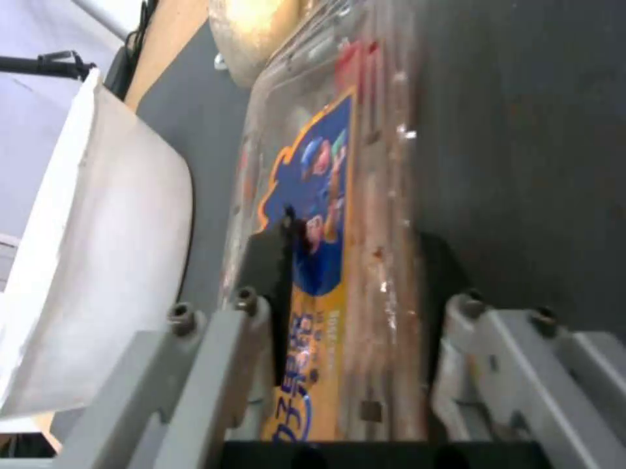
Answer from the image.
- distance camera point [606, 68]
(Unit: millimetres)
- 102 millimetres
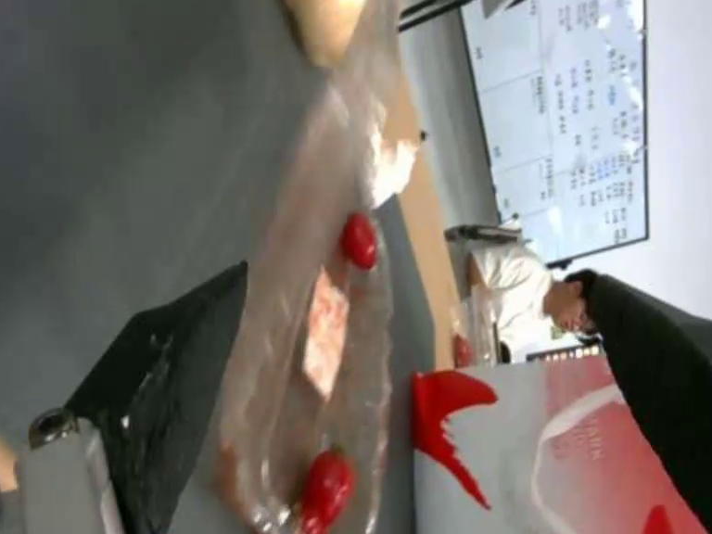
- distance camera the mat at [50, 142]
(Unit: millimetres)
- 131 millimetres
